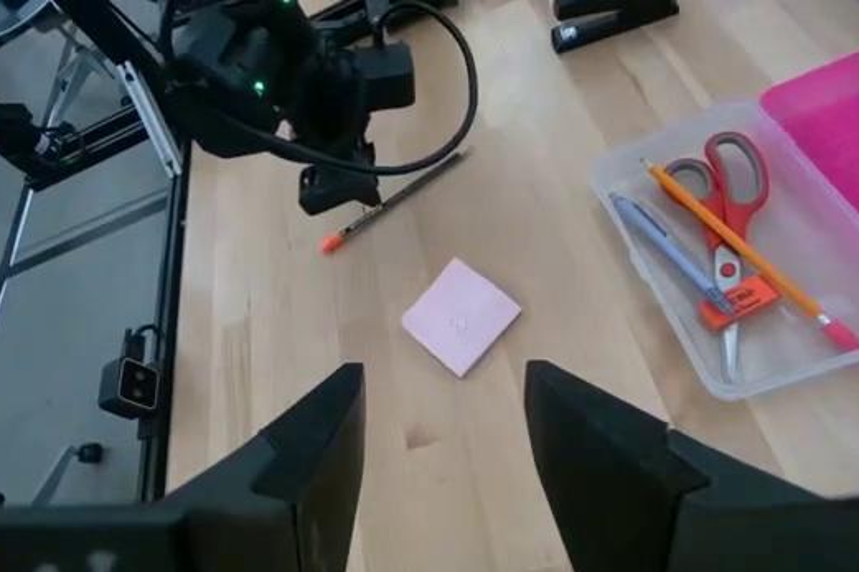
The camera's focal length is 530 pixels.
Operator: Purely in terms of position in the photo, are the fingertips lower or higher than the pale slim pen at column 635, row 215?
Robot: The fingertips are lower in the photo.
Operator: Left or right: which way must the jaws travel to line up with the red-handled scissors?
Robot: The answer is right.
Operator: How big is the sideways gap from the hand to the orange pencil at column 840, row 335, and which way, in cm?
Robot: 27.0 centimeters to the right.
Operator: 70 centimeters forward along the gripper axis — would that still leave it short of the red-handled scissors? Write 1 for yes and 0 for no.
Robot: 0
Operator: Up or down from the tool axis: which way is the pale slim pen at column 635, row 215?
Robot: The gripper should go down.
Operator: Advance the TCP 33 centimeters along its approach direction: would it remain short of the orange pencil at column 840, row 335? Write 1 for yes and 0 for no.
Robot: 0
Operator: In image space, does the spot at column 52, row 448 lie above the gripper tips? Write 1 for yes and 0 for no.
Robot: 0.
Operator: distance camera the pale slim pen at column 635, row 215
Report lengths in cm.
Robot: About 42.4 centimeters from the camera.
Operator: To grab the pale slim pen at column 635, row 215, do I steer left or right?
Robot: Looks like right.
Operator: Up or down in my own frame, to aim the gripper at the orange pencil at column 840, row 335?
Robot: Move the gripper down.
